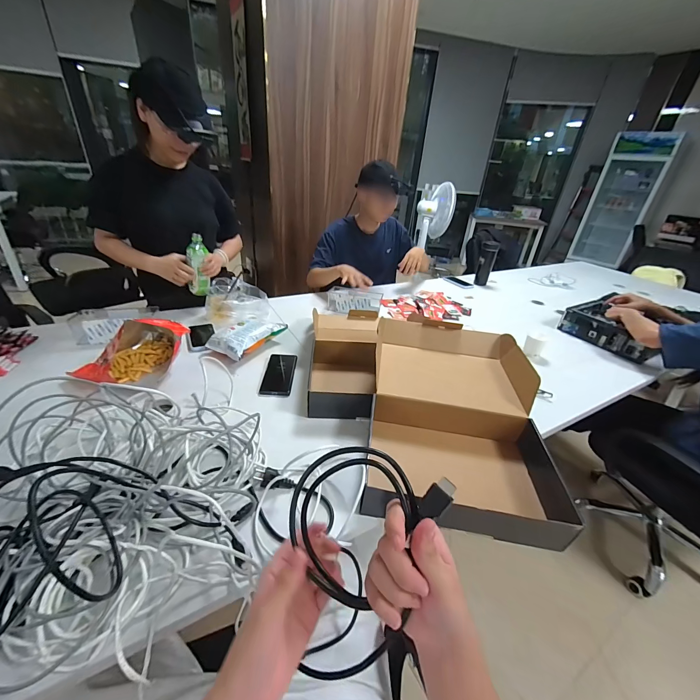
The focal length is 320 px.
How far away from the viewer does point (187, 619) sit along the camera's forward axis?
0.41 metres

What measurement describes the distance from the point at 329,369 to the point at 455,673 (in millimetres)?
674

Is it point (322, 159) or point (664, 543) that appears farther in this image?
point (322, 159)

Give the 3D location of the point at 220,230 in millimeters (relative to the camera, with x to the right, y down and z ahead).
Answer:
(-503, -465, 1221)

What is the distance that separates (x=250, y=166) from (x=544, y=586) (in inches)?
102.01

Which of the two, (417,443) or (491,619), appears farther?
(491,619)

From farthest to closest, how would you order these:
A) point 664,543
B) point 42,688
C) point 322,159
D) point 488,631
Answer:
point 322,159 > point 664,543 > point 488,631 > point 42,688

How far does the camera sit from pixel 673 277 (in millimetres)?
2028

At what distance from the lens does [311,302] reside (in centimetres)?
130.9

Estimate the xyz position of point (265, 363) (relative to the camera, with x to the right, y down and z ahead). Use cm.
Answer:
(-23.9, 3.7, 88.6)

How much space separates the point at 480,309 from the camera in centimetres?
138.5

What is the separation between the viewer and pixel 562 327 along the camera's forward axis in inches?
49.28

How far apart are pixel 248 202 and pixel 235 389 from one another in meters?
1.89

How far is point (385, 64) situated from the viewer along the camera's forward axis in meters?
1.80

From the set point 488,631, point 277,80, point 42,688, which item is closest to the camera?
point 42,688

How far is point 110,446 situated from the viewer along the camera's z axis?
59.7cm

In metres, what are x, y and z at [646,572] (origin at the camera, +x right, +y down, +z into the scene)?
(1.058, 0.795, 1.125)

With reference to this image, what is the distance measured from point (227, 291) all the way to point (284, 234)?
1.04 meters

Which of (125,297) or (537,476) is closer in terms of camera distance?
(537,476)

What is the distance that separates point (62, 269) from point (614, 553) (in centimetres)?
319.4

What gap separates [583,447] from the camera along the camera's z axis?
1.57 m

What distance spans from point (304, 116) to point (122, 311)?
57.36 inches

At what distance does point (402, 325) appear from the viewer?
35.57 inches
